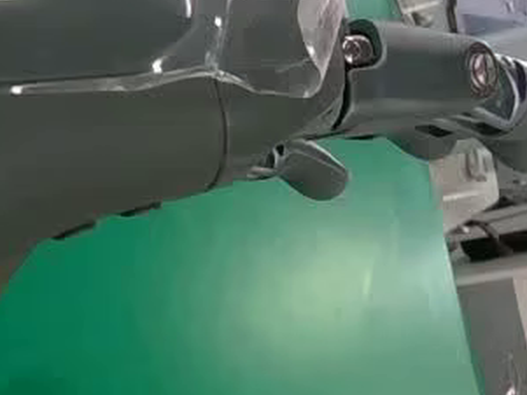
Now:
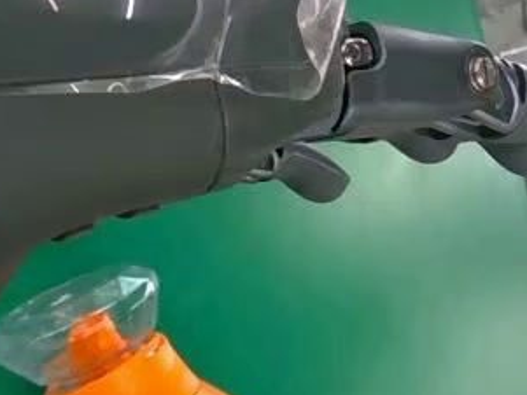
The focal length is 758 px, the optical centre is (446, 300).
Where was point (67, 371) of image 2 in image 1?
out of view
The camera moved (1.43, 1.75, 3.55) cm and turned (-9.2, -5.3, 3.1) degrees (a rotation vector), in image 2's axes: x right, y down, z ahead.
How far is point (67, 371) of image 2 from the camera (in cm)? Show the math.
Match in image 1: out of view, so can't triangulate
Depth ≈ 25.7 cm
